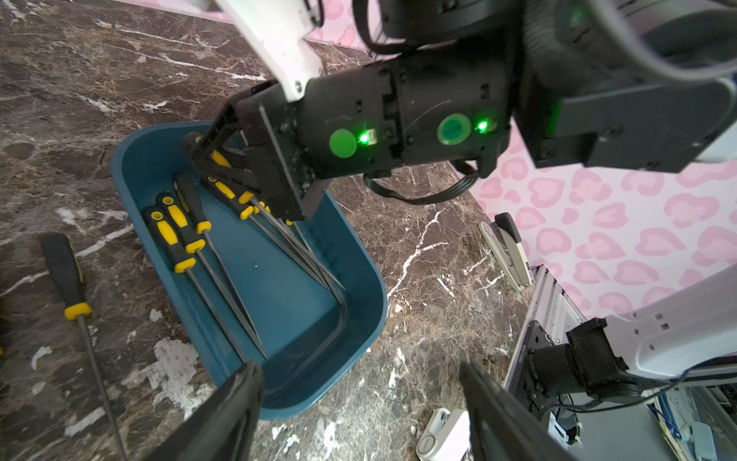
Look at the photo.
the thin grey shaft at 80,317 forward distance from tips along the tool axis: 76mm
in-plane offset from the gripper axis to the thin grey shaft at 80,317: Left by 201mm, then down by 49mm
